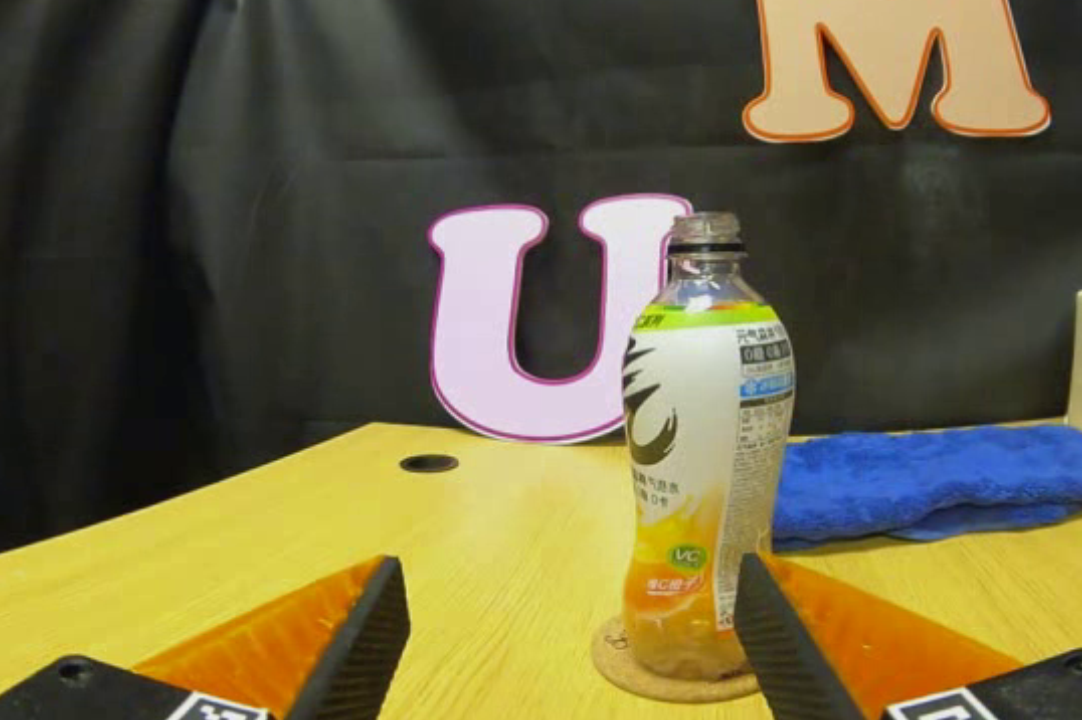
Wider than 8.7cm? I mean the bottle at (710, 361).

no

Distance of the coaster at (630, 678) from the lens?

approx. 22.3cm

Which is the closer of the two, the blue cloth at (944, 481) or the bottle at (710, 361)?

the bottle

